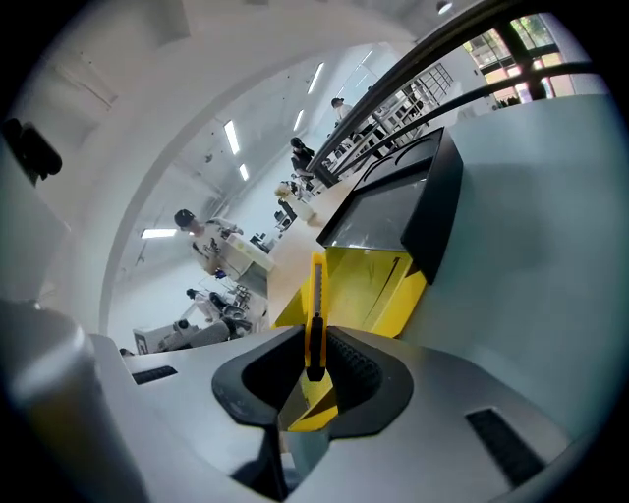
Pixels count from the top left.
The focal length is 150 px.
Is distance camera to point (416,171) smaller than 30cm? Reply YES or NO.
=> YES
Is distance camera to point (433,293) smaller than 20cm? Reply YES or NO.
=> YES
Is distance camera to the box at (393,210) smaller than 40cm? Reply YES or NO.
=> YES
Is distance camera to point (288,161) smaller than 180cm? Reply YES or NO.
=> NO
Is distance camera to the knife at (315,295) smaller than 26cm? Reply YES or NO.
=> YES
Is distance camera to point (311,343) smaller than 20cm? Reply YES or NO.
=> YES
